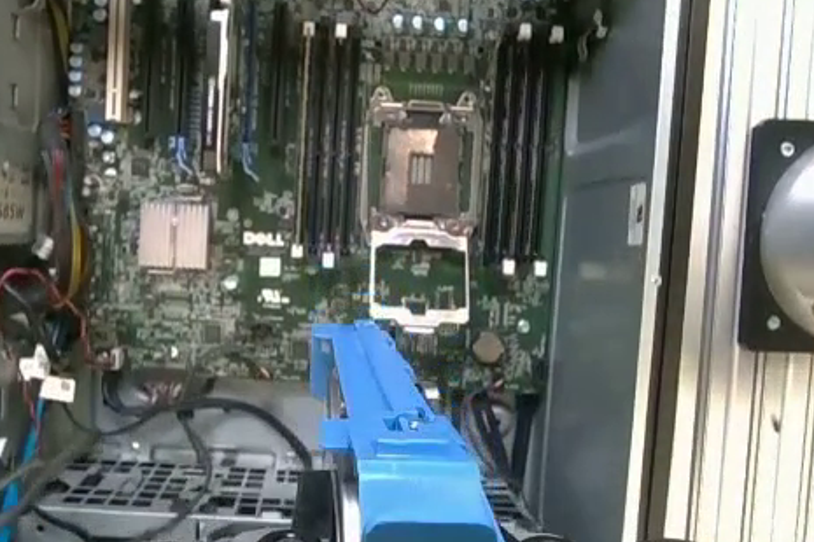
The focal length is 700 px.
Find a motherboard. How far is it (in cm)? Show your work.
Pixel: (319, 125)
Edge pixels: (80, 131), (558, 159)
Size in the image = sqrt((558 - 80)^2 + (159 - 131)^2) = 479 px
Physical size ≈ 31.5 cm
Distance from the camera = focal length * physical size / size in the image = 700 * 31.5 / 479 = 46.0 cm
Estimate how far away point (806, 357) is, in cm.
50.2
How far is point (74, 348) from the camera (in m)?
0.438
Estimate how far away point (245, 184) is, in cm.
45.8
